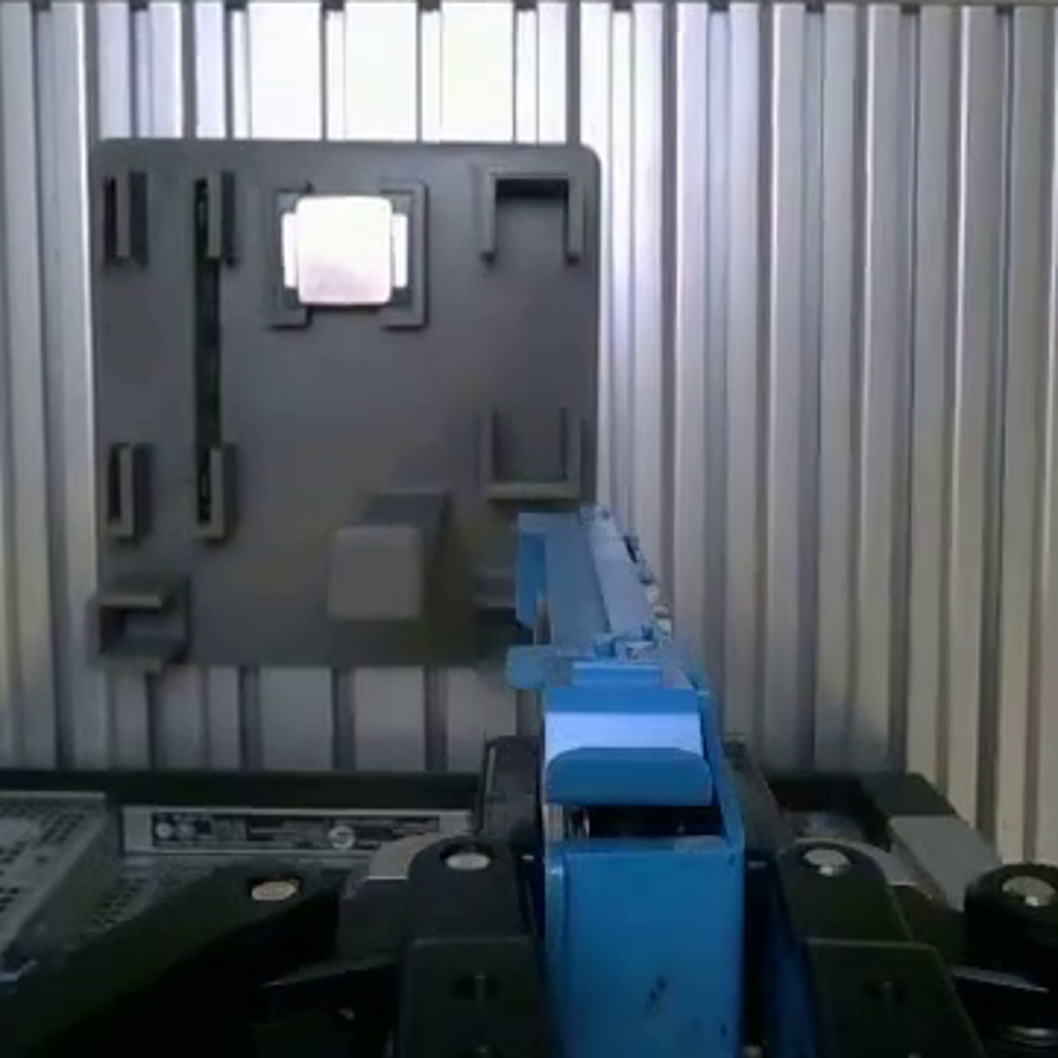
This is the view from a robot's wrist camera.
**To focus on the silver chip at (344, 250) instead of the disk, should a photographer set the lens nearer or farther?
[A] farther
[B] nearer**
[A] farther

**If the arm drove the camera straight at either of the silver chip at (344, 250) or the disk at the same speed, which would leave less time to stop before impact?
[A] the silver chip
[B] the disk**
[B] the disk

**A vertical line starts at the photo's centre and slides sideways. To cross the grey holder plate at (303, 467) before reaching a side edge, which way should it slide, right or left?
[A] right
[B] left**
[B] left

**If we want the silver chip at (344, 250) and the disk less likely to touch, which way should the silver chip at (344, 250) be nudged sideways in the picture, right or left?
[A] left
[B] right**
[A] left

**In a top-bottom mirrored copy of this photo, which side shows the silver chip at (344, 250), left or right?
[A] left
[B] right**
[A] left

